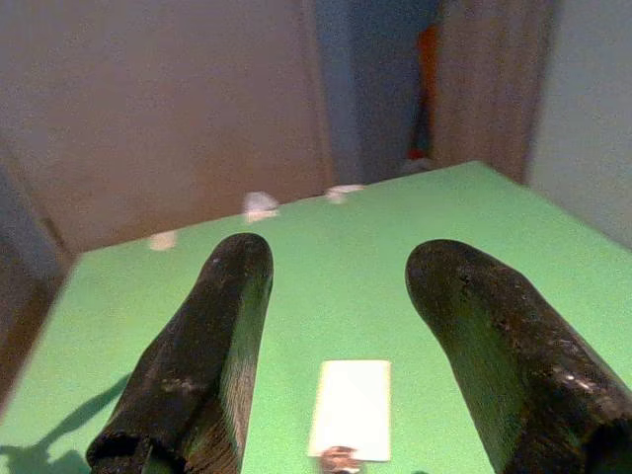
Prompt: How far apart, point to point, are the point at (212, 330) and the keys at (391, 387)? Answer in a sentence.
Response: This photo doesn't show any keys.

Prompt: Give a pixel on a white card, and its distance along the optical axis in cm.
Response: (351, 408), 27.8 cm

